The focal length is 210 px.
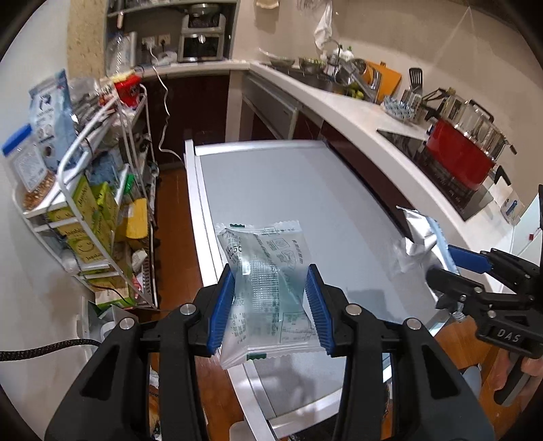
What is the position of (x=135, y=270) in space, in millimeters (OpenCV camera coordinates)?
(-541, 199, 702)

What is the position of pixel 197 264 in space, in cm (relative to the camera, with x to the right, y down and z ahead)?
(-37.6, 22.4, 102.3)

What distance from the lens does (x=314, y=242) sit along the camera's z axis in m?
0.329

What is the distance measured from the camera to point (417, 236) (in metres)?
0.140

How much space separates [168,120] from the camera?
44.20 inches

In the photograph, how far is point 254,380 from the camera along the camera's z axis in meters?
0.185

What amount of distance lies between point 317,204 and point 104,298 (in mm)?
734

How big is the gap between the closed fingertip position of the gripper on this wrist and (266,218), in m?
0.221

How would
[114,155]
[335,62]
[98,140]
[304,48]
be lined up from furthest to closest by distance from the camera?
[304,48] > [335,62] > [114,155] > [98,140]

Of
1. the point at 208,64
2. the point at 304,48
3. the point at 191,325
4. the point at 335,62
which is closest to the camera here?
the point at 191,325

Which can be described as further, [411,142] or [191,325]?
[411,142]

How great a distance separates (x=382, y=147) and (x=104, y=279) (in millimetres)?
845

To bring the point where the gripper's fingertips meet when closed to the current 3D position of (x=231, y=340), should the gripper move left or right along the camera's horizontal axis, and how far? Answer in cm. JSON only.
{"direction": "left", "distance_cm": 1.8}

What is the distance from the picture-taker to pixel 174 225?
3.778 feet

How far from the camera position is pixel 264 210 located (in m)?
0.359

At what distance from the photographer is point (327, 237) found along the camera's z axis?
340 millimetres

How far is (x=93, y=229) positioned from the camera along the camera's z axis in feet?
1.232

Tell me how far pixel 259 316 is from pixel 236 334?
16 mm

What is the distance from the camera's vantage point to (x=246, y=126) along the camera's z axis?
1.359m

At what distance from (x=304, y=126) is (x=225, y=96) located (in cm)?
82.1

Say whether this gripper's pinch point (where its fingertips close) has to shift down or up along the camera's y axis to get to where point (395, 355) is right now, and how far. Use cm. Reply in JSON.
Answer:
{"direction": "down", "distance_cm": 1.8}

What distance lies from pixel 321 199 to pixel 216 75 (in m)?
1.133

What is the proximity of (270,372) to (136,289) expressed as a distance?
622mm

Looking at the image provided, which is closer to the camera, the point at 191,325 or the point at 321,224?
the point at 191,325

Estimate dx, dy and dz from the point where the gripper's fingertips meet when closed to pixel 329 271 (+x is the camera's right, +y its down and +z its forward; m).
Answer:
(0.091, 0.040, 0.167)

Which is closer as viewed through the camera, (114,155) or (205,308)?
(205,308)

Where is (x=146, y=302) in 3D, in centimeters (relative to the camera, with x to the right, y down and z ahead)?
(-49.3, 32.4, 68.9)
